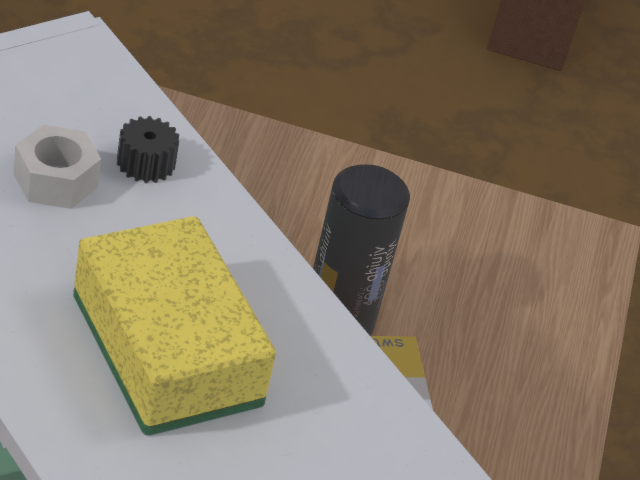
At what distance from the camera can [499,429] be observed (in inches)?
50.88

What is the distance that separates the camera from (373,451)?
0.873 m

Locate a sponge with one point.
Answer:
(172, 324)

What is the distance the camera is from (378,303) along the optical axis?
1.305 m

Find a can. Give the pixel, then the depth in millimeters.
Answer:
(361, 238), 1246 millimeters

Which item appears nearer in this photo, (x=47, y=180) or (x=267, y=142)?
(x=47, y=180)

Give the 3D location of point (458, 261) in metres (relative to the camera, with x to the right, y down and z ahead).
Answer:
(0.105, 0.016, 1.408)

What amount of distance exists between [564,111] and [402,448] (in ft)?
7.228

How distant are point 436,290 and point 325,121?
5.066 feet

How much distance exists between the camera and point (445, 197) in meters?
1.459

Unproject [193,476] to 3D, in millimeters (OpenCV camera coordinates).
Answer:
(-58, 108, 844)

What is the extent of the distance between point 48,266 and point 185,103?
0.577m

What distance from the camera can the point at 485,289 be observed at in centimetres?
139.1

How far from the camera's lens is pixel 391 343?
1.182m

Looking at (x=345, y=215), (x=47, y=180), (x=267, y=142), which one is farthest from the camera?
(x=267, y=142)

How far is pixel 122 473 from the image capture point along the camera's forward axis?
0.839 metres

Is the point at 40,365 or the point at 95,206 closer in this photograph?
the point at 40,365

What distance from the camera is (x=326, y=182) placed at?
144.8cm

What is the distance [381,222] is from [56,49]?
0.285 meters
